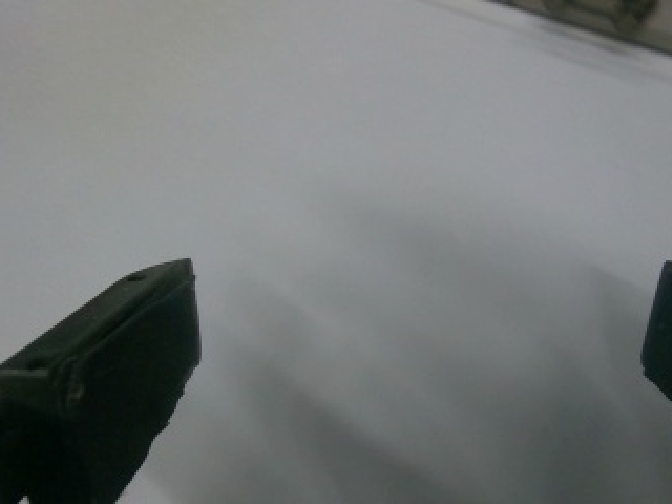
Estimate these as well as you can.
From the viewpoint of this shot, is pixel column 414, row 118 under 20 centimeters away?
Yes.

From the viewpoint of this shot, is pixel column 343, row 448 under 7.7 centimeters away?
No.

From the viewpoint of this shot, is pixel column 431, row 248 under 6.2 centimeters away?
No.

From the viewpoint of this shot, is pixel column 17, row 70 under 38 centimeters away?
Yes.

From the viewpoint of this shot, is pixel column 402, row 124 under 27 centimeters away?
Yes.

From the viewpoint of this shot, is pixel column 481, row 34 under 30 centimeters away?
Yes.

